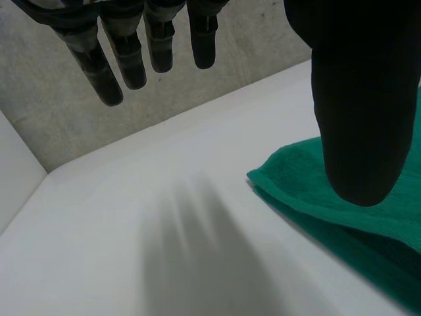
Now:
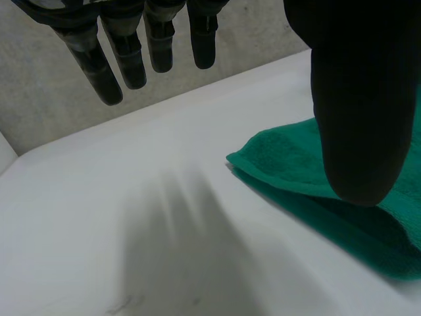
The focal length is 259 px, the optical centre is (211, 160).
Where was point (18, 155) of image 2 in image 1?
[47, 172]
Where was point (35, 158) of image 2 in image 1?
[64, 176]
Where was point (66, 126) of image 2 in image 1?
[91, 142]
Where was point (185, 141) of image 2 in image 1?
[211, 155]
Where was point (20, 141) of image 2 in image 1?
[49, 159]
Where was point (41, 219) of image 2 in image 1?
[74, 240]
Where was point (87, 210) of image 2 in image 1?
[119, 230]
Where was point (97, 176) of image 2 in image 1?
[125, 194]
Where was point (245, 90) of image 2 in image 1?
[266, 98]
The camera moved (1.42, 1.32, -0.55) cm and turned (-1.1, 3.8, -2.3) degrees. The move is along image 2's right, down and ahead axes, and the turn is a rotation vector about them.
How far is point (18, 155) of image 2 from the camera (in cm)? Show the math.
In image 1: (47, 172)
Lens distortion: small
Without the rotation = (47, 172) rotated by (1.1, -3.8, 2.3) degrees = (22, 160)
Disparity in y = 160 - 155 = 5 px, too small to triangulate
Estimated depth: about 62.8 cm
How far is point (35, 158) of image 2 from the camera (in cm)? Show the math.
In image 1: (64, 176)
Lens distortion: small
Without the rotation = (64, 176) rotated by (1.1, -3.8, 2.3) degrees = (40, 165)
Disparity in y = 165 - 158 = 7 px, too small to triangulate
Estimated depth: about 54.9 cm
